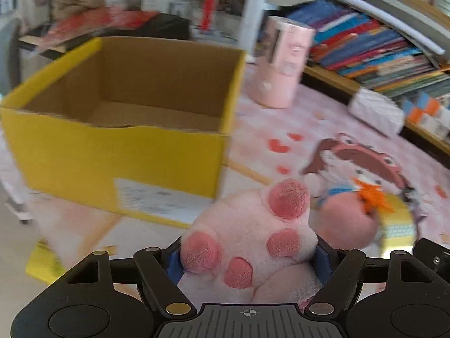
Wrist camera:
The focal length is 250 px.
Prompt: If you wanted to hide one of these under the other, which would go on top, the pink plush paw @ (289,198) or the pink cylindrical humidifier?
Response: the pink cylindrical humidifier

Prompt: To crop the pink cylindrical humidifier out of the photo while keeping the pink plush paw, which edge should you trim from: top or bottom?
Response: top

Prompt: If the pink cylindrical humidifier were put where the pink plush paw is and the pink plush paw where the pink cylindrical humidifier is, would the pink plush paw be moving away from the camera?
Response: yes

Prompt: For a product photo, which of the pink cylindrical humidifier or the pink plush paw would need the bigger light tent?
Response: the pink cylindrical humidifier

